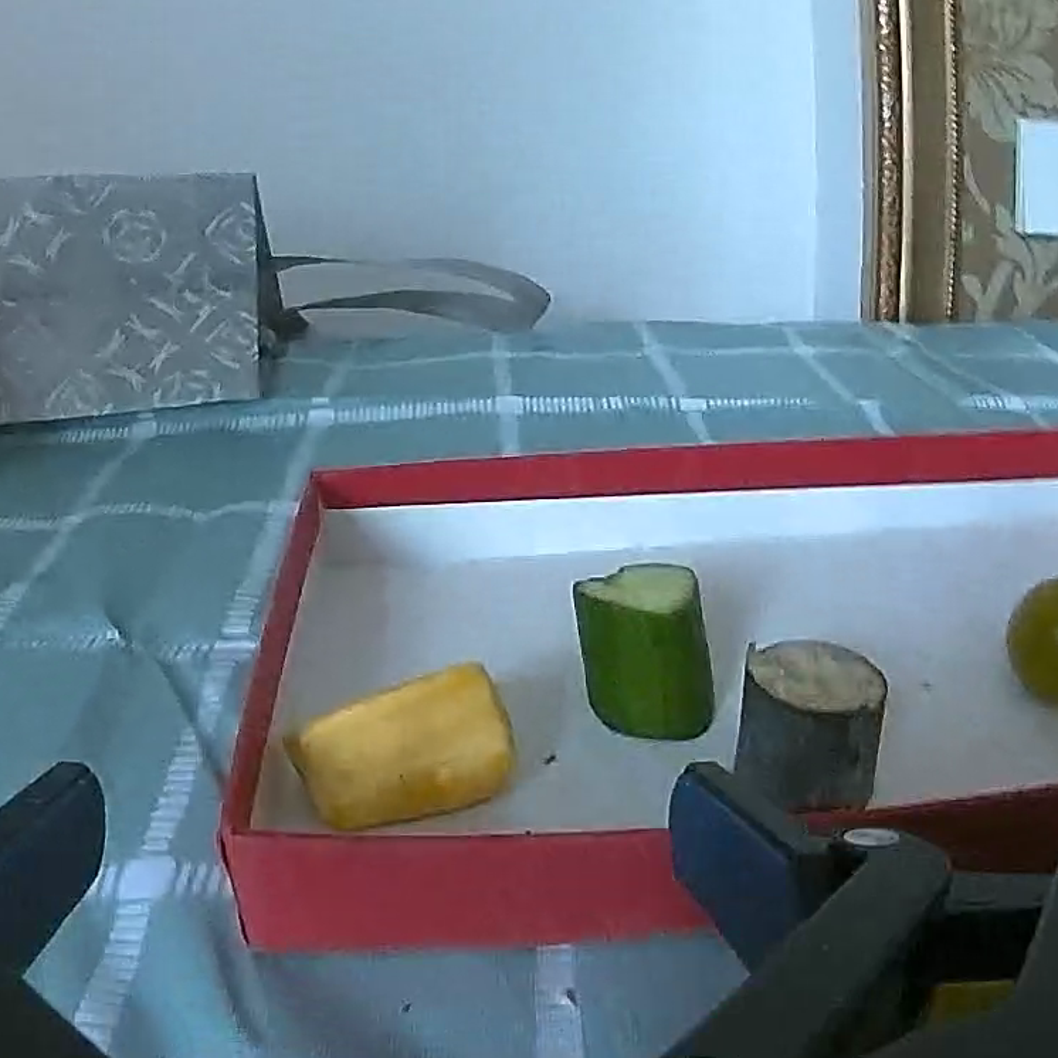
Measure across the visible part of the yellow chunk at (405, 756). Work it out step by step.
True size ≈ 4.9 cm
Edges: (306, 794), (508, 718)
Apparent size = √((508 − 306)² + (794 − 718)²) = 216 px
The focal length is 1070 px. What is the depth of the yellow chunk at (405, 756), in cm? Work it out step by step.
Distance = focal length × true size ÷ apparent size = 1070 × 4.9 ÷ 216 = 24.3 cm
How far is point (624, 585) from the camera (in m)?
0.264
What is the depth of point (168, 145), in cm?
77.3
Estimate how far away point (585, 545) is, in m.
0.361
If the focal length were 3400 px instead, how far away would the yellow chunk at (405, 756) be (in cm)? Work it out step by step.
Distance = focal length × true size ÷ apparent size = 3400 × 4.9 ÷ 216 = 77.1 cm
